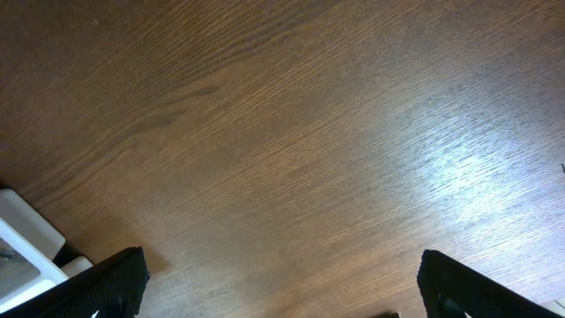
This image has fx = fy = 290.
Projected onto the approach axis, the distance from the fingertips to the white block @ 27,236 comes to fifteen centimetres.
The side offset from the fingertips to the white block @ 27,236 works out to twenty-five centimetres left.
